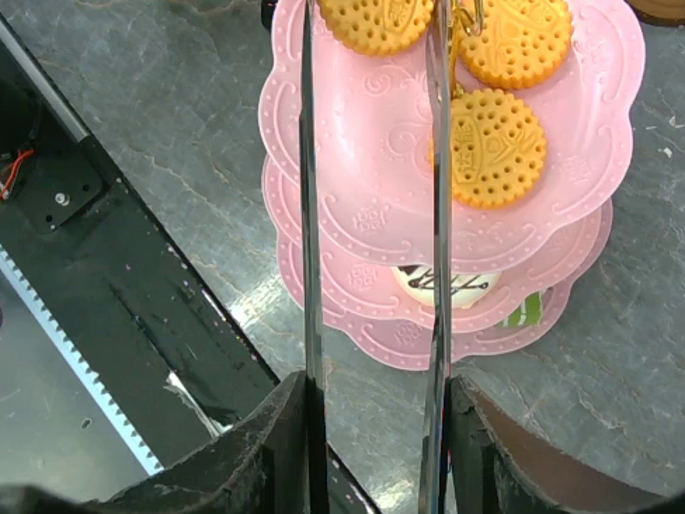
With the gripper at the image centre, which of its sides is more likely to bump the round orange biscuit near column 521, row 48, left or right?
Right.
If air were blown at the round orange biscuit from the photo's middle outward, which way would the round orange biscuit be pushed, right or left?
Right.
